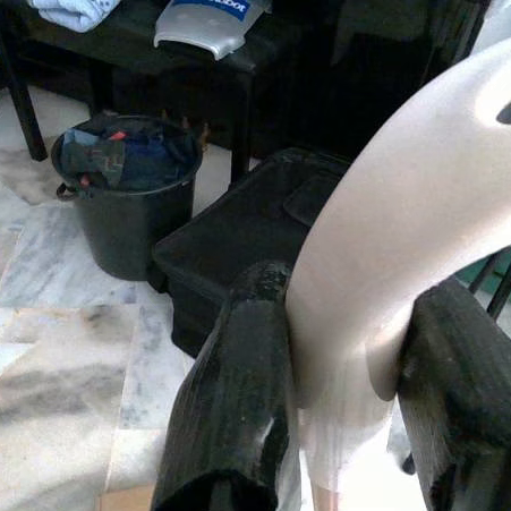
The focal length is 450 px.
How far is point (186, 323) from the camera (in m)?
0.846
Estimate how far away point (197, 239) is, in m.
0.806
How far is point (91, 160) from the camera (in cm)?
87.0
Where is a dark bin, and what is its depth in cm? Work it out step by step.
Pixel: (124, 221)
Edge pixels: (61, 184), (192, 208)
Size in pixels = sqrt((192 - 61)**2 + (208 - 184)**2) = 133 px
Actual size ~ 26.3 cm
Distance = focal length * actual size / size in pixels = 450 * 26.3 / 133 = 89.0 cm
